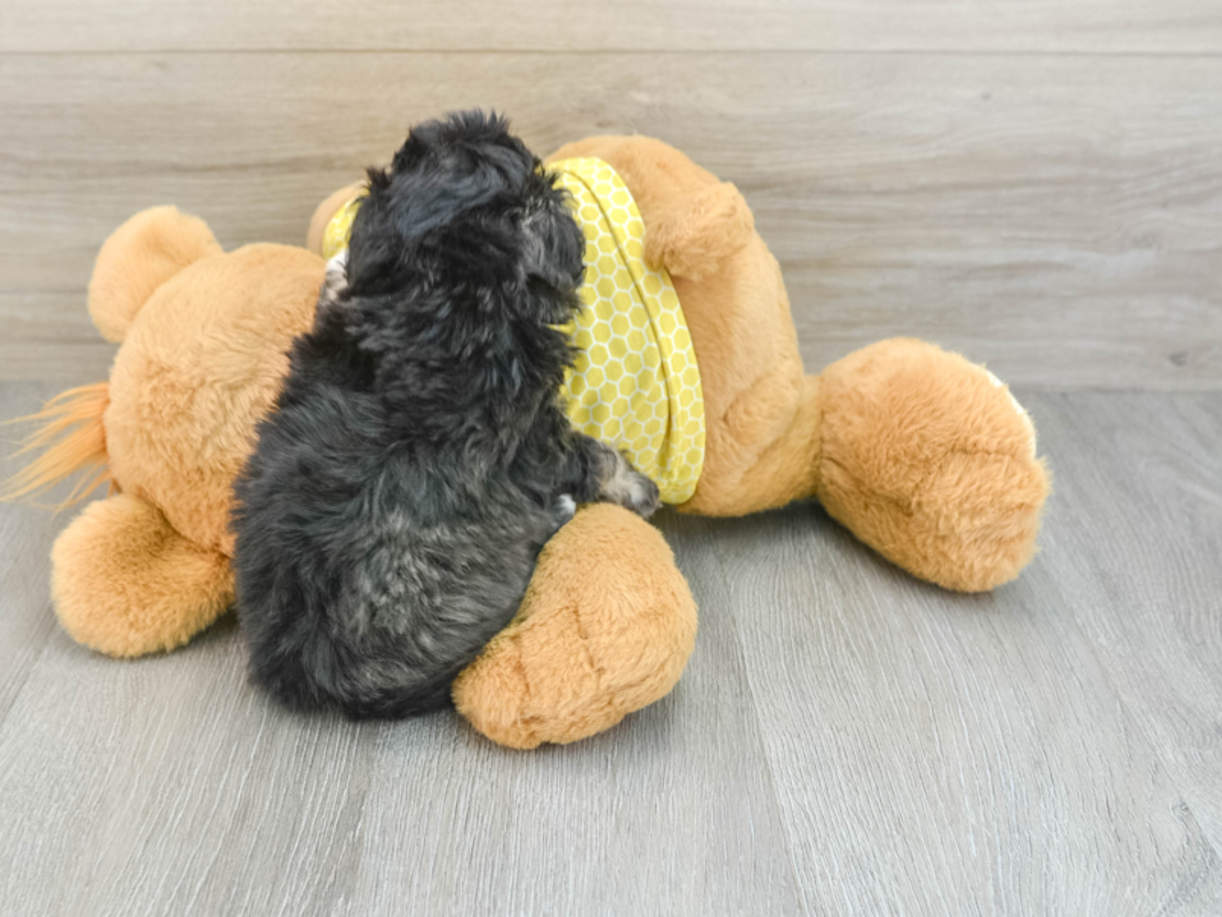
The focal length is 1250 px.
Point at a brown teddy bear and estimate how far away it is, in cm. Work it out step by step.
Location: (601, 563)
Endpoints: (31, 441), (1041, 464)
Apparent size = √((1041 − 31)² + (464 − 441)²) = 1010 px
Actual size ≈ 46.0 cm
Depth = focal length × actual size / apparent size = 1250 × 46.0 / 1010 = 56.9 cm
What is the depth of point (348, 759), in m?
0.51
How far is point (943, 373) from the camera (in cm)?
58.9
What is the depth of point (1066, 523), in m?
0.65
